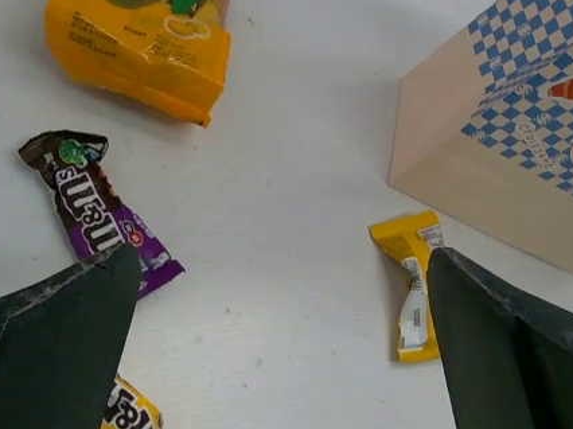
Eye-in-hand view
Q: Depth of the spot at x=131, y=301 from the viewer in centimeters?
A: 14.6 cm
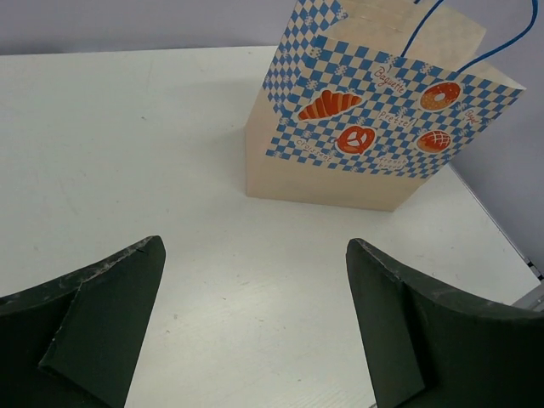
Q: Depth of the spot at x=371, y=103 from the viewer in centimeters?
A: 39.4 cm
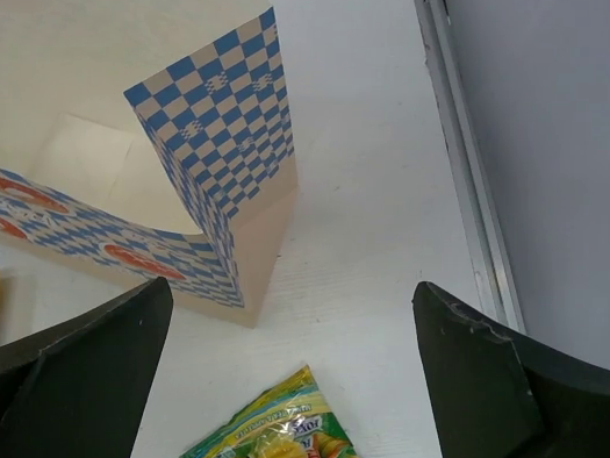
Q: Depth of the spot at x=367, y=115 from the viewer in centimeters?
A: 49.8 cm
